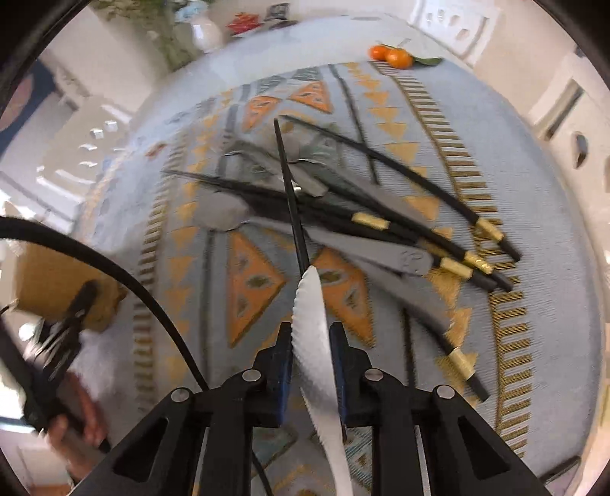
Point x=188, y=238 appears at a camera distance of 18.0 centimetres.
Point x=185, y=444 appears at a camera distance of 4.5 centimetres.
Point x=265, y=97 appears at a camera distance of 21.9 centimetres.
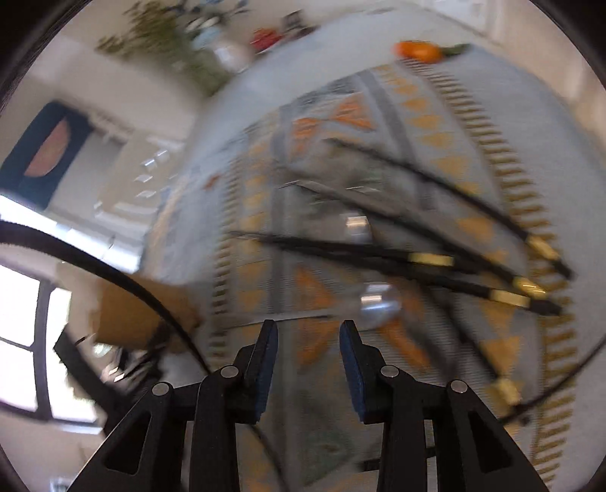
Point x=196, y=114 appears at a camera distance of 63.9 centimetres.
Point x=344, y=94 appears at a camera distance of 23.7 centimetres.
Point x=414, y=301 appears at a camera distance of 13.4 centimetres.
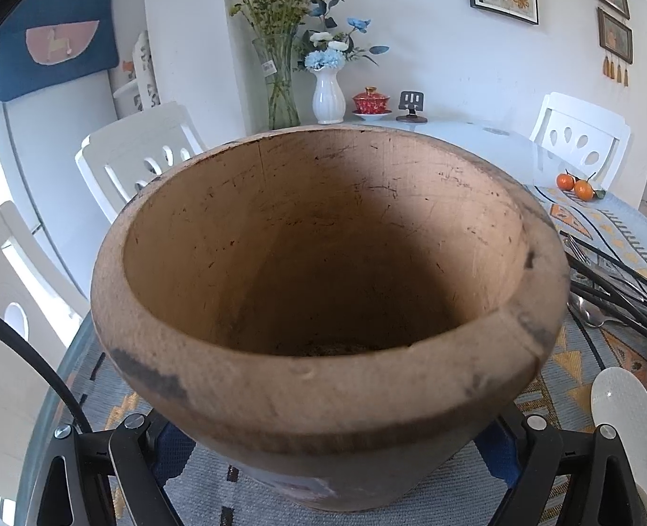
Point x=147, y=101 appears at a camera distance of 61.1 centimetres.
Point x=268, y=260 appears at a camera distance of 11.4 centimetres.
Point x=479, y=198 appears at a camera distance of 7.0 centimetres.
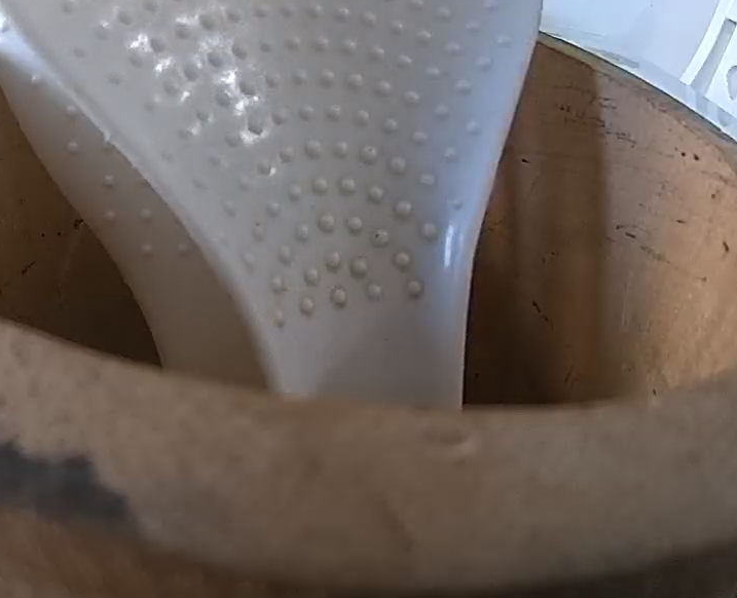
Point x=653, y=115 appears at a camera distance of 7.0 centimetres.
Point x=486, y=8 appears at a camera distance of 6.9 centimetres.
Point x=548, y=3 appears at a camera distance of 90.3 centimetres.
